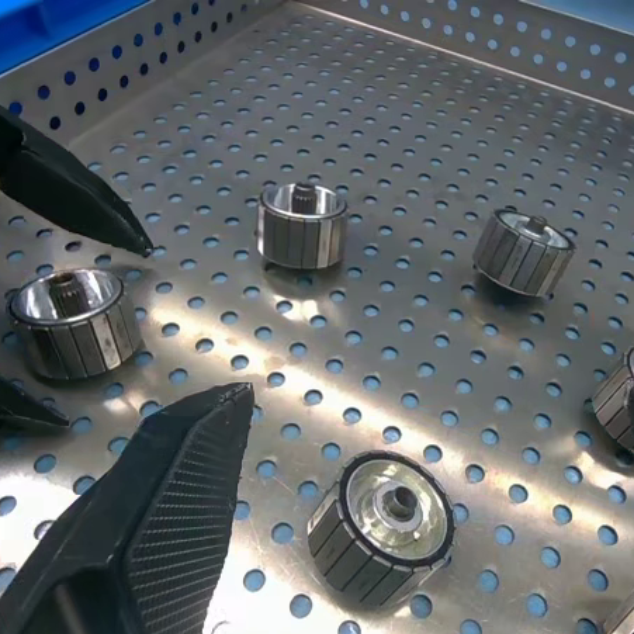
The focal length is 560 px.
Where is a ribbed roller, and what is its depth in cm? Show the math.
Position in the image: (522, 253)
Edge pixels: (483, 232), (563, 272)
Apparent span = √((563 − 483)² + (272 − 232)²) = 89 px
Actual span ≈ 4.0 cm
Distance from the camera = focal length × actual span ÷ apparent span = 560 × 4.0 ÷ 89 = 25.2 cm
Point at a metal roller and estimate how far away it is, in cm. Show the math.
Position in the image: (381, 526)
Edge pixels: (321, 571), (437, 482)
Apparent span = √((437 − 321)² + (571 − 482)²) = 146 px
Actual span ≈ 4.5 cm
Distance from the camera = focal length × actual span ÷ apparent span = 560 × 4.5 ÷ 146 = 17.3 cm
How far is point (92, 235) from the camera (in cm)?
22.2
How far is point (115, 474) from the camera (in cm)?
6.9
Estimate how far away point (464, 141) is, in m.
0.35
